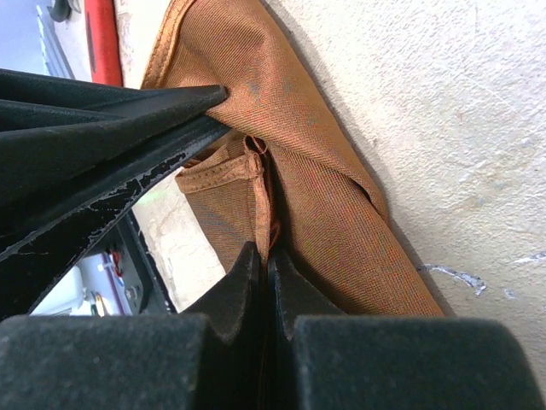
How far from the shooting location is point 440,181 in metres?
0.092

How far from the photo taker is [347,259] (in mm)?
109

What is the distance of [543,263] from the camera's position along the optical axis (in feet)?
0.255

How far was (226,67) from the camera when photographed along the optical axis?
0.408 feet

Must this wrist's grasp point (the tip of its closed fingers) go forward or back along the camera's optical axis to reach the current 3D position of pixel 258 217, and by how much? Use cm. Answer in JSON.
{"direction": "back", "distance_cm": 2.4}

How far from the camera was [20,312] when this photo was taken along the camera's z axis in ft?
0.280

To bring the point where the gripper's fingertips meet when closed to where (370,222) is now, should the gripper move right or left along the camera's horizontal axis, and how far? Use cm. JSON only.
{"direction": "right", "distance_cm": 3.1}

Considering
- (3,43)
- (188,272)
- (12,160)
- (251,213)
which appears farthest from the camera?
(3,43)

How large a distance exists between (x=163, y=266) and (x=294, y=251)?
20.7 centimetres

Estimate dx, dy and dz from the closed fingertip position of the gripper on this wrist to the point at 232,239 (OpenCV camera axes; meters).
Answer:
(-0.013, -0.004, 0.002)

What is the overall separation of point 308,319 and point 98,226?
81mm

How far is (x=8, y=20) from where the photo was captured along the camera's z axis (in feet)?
1.513

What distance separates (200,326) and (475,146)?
0.248 ft

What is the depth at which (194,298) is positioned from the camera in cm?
26.1

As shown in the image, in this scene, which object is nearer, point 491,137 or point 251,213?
point 491,137

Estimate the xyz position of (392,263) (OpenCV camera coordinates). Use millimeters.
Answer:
(33, 16, 102)

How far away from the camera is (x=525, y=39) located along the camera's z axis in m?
0.071

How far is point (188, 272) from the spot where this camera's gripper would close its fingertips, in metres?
0.124

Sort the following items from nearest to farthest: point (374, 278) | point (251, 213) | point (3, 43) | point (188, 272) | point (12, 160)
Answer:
1. point (12, 160)
2. point (374, 278)
3. point (251, 213)
4. point (188, 272)
5. point (3, 43)

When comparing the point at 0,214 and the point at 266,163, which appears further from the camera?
the point at 266,163

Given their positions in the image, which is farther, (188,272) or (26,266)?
(188,272)

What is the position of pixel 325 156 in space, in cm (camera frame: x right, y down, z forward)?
(1.5, -1.3, 10.4)

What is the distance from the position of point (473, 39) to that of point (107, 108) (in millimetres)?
104

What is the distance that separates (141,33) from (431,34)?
0.193m

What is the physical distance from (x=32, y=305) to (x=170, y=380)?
77 mm

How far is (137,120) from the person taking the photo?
101 mm

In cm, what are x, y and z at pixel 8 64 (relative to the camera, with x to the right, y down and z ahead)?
(-36.3, -19.3, 50.1)
